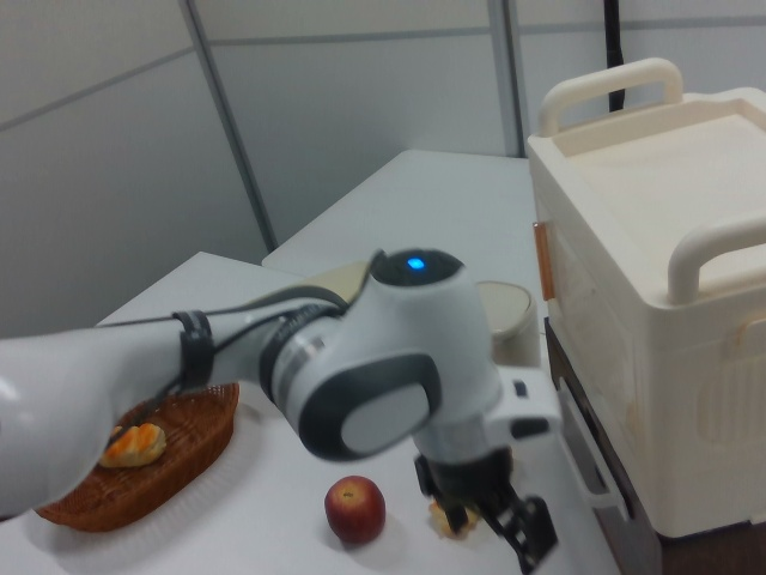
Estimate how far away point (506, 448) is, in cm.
64.2
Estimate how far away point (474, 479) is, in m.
0.626
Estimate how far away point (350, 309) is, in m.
0.544
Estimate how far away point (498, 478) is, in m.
0.636
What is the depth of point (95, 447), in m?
0.457
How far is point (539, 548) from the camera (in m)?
0.643
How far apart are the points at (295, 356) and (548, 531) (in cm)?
28.9
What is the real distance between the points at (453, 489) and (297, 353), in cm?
20.1
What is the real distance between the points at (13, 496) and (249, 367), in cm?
21.9
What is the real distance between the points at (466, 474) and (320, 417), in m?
0.173
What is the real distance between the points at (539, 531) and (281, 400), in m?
0.266
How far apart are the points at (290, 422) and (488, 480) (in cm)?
19.7
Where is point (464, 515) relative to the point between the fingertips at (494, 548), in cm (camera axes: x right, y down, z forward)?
-2.7, -2.4, 2.7
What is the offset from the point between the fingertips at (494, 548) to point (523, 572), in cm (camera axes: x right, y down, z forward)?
2.1, 0.8, -4.2
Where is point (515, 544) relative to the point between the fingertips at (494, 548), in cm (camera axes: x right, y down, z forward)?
0.9, -2.6, -6.5
